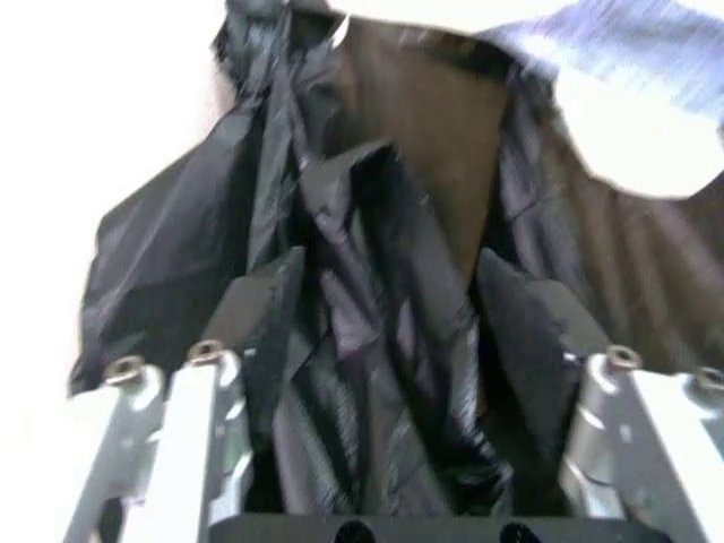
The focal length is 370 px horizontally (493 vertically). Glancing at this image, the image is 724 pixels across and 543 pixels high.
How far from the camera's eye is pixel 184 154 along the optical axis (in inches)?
8.84

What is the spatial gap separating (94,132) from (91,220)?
40 mm

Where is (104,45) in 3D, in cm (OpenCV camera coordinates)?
(-14.9, -10.0, 21.1)

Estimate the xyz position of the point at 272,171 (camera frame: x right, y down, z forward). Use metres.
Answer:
(-0.036, -0.032, 0.148)

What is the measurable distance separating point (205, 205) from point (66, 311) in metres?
0.106

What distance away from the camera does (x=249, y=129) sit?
0.222 meters

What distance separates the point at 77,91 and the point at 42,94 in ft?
0.053

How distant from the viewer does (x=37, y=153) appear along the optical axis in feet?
0.676

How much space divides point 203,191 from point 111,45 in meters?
0.082

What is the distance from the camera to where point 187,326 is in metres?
0.219

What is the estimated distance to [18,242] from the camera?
0.689 feet

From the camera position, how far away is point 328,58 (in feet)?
0.743

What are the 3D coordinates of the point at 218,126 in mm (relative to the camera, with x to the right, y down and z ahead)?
(-87, -69, 224)

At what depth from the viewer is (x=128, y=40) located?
0.216 meters

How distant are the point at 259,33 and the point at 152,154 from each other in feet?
0.297

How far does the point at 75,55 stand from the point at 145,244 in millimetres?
88

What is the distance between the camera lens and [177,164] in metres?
0.222

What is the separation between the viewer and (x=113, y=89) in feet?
0.714
